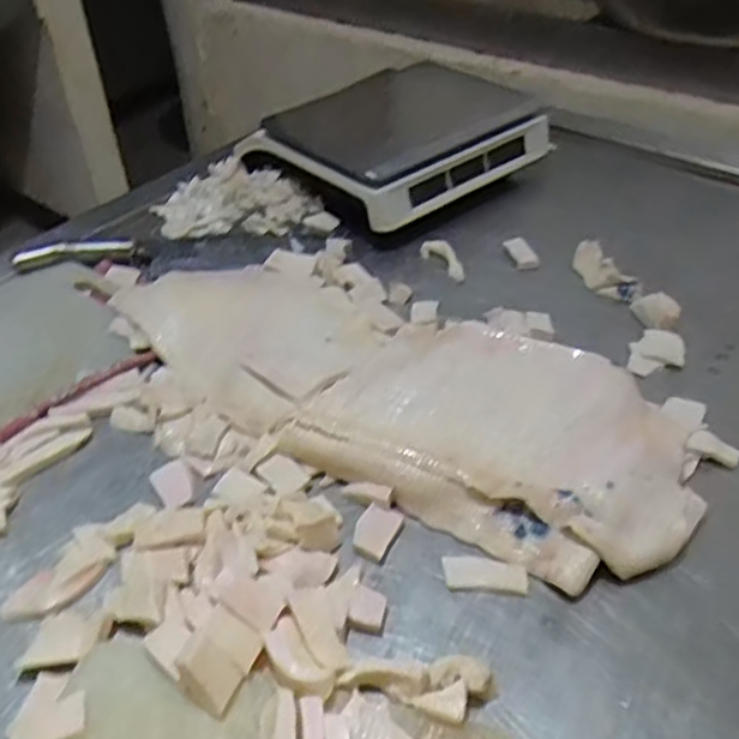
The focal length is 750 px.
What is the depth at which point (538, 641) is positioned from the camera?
1.746ft

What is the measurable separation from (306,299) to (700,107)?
1.04 metres

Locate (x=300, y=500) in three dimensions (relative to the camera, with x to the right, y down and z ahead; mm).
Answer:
(-55, 105, 602)

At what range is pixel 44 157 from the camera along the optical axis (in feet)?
6.60

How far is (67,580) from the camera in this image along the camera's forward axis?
561mm

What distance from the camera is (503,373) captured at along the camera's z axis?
2.146 ft

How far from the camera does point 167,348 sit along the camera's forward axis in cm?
75.9

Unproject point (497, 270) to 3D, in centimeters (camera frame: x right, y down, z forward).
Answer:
(15.1, -11.7, 88.7)

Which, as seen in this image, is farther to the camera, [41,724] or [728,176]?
[728,176]

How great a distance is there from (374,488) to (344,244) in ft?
1.25

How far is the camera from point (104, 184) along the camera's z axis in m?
1.97

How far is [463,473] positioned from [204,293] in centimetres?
35.7

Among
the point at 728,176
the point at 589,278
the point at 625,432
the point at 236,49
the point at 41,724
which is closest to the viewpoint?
the point at 41,724

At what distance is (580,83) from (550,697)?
130.5cm

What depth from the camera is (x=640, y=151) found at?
1063 mm

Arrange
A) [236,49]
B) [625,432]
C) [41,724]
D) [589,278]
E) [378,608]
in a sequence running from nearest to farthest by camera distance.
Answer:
[41,724] → [378,608] → [625,432] → [589,278] → [236,49]

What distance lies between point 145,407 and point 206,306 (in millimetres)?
139

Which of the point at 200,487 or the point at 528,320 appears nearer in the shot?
the point at 200,487

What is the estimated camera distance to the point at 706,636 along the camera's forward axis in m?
0.54

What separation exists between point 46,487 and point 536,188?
0.77 m

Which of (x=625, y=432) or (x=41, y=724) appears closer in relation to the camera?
(x=41, y=724)

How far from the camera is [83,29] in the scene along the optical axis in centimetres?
170.7

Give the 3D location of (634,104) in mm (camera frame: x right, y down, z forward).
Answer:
(537, -537, 1523)
